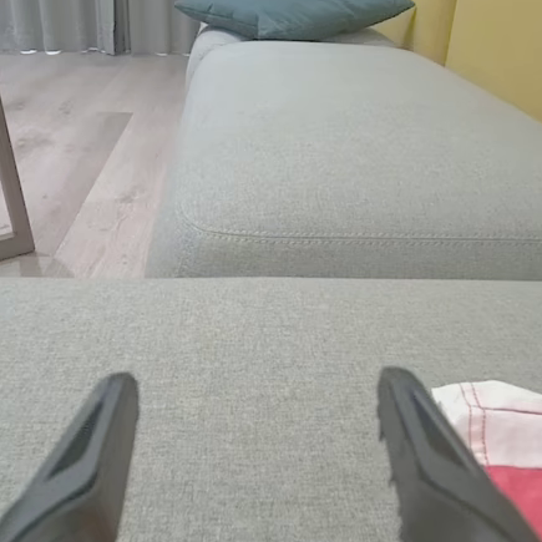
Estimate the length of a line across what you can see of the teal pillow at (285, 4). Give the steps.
True size ≈ 64.6 cm
Edges: (176, 4), (413, 4)
Size in the image = 413 - 176 = 237 px
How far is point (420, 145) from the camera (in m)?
0.684
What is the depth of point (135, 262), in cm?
122.9
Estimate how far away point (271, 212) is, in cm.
57.6
